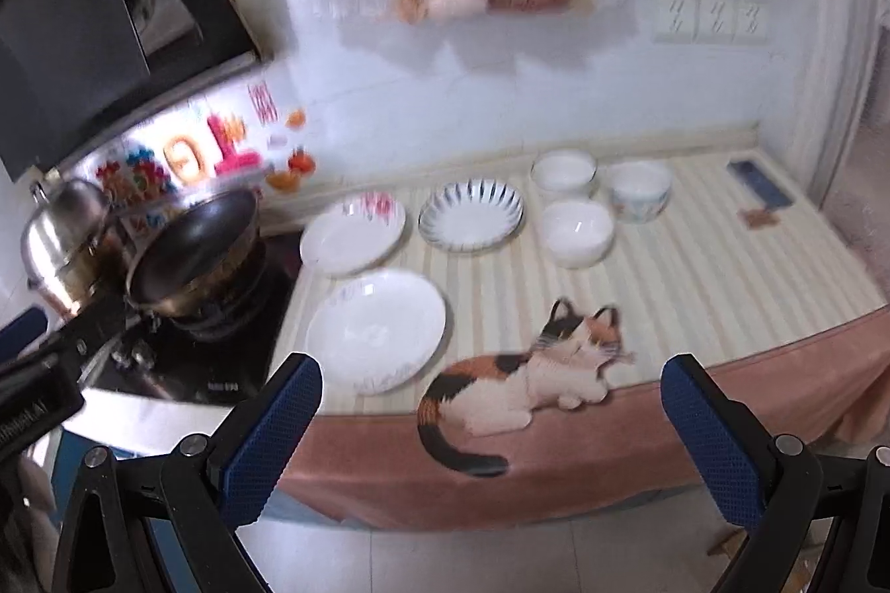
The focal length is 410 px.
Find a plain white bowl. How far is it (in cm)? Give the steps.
Pixel: (576, 230)
Endpoints: (539, 234), (613, 234)
Size in pixels = 613 - 539 = 74 px
Actual size ≈ 11.6 cm
Distance = focal length × actual size / size in pixels = 410 × 11.6 / 74 = 64.3 cm
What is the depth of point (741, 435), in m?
0.070
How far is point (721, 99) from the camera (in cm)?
70.4
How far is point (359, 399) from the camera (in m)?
0.482
